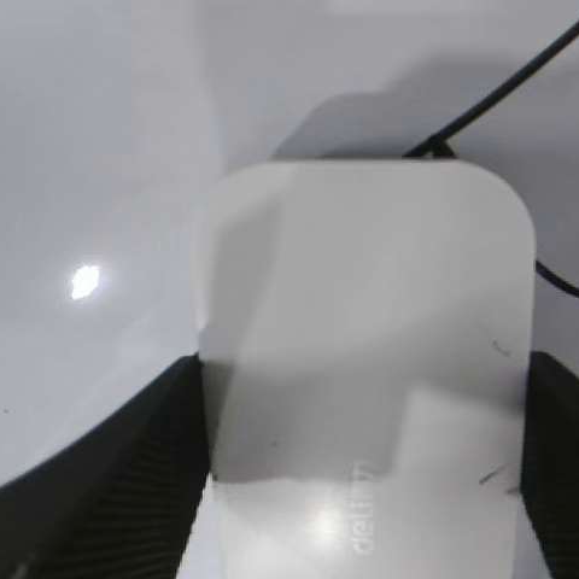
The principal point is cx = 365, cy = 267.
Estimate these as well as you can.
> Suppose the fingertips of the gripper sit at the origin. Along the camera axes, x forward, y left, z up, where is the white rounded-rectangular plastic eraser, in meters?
(-0.012, -0.002, 0.010)
